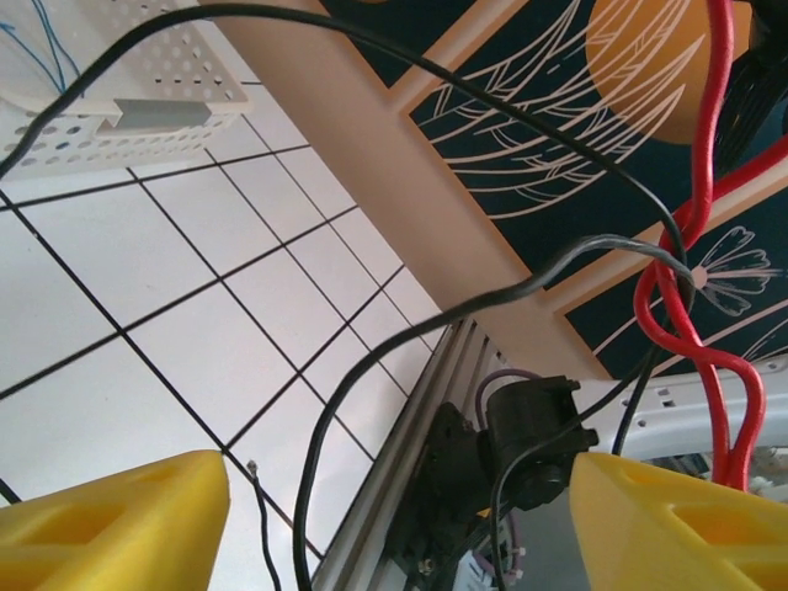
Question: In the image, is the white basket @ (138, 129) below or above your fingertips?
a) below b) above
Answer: b

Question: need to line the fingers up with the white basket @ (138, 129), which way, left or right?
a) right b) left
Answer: b

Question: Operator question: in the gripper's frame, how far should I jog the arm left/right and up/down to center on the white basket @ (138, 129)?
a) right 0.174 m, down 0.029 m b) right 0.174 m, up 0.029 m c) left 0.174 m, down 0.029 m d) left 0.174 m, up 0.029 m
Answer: d

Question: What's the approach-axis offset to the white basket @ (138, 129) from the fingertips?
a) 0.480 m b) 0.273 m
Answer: b

